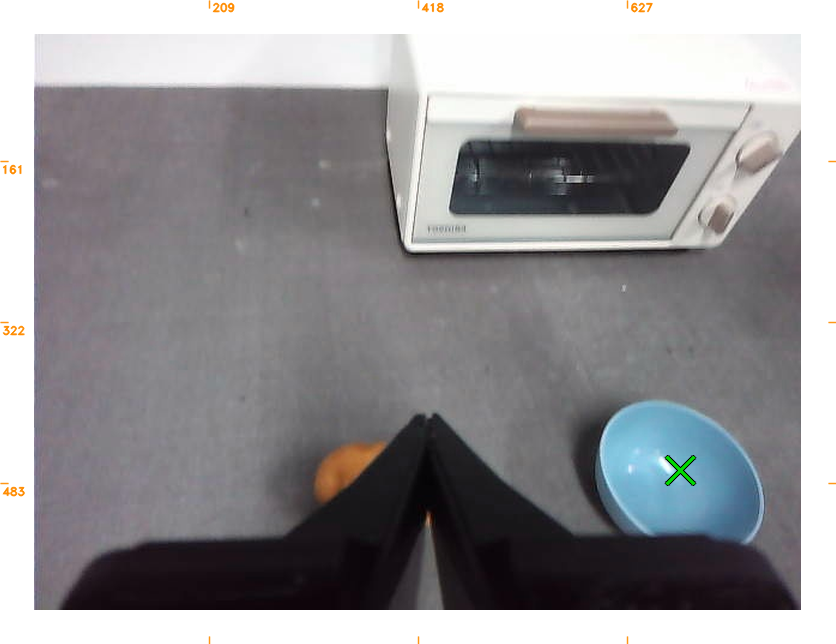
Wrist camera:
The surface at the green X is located 15.6 inches from the end effector's fingertips.
